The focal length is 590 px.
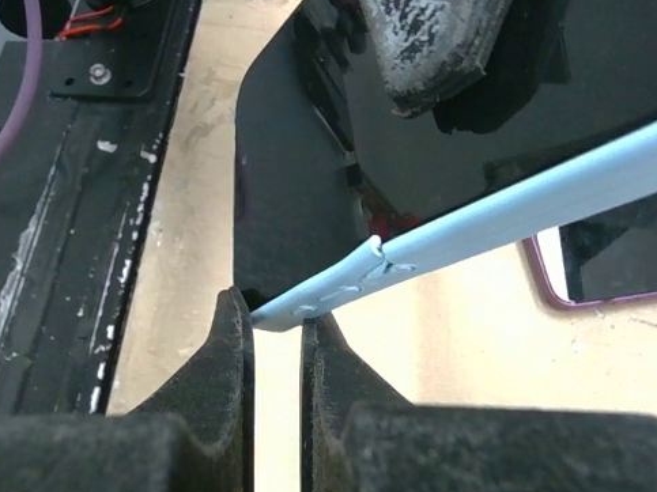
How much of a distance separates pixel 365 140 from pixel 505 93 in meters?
0.03

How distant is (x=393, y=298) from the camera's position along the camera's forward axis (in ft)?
1.01

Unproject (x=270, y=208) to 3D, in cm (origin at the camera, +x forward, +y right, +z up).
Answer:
(13.7, -1.4, 0.9)

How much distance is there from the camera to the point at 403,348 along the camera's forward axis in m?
0.30

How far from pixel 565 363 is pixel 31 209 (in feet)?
0.98

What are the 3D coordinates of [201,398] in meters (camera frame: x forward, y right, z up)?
(0.082, -0.018, -0.022)

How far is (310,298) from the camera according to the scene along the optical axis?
0.12 metres

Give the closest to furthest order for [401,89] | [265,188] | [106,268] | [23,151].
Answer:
[401,89] → [265,188] → [106,268] → [23,151]

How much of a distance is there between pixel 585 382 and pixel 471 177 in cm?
24.2

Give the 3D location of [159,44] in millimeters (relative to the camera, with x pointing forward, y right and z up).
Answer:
(378, -110, 132)

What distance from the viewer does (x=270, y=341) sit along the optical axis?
10.9 centimetres

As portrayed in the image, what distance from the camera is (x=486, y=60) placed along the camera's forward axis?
3.19 inches

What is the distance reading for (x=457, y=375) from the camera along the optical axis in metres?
0.29

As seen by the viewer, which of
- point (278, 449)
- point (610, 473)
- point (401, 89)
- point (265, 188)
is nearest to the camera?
point (610, 473)

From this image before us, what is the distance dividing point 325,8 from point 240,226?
0.06 metres

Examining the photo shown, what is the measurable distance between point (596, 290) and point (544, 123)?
0.818 feet

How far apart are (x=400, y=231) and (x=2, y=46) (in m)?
0.40

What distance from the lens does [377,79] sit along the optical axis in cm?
10.6

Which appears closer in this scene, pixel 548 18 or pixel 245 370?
pixel 548 18

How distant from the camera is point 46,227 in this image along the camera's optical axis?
33.0 cm

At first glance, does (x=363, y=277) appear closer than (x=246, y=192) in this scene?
Yes

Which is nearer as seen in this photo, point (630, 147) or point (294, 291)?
point (630, 147)

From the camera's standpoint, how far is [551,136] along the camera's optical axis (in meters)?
0.07
